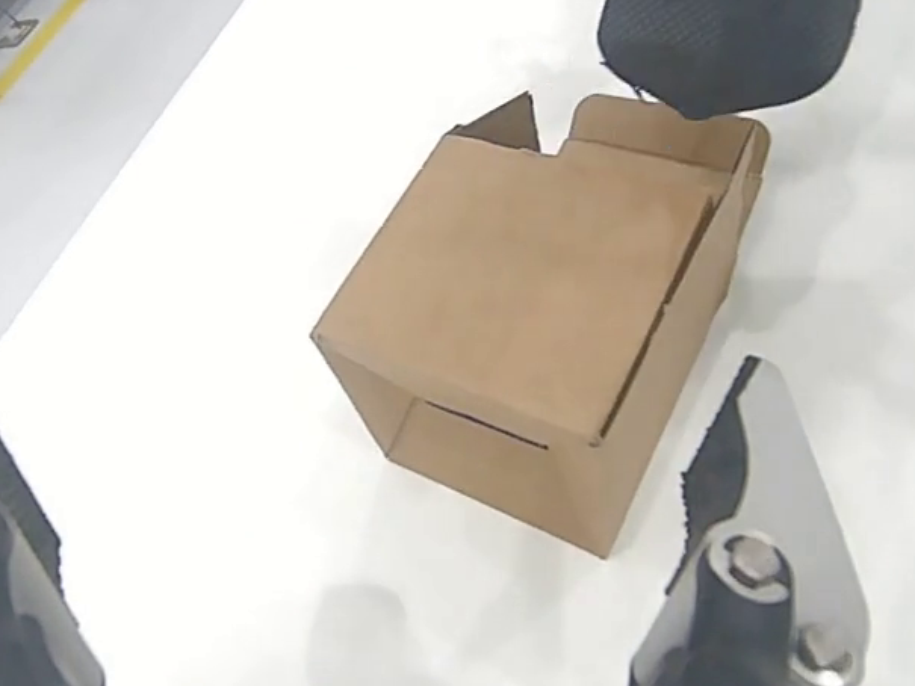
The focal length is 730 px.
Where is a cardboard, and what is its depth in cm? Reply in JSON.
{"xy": [516, 333], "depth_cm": 18.1}
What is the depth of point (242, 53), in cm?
43.7
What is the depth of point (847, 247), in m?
0.253
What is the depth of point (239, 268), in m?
0.335
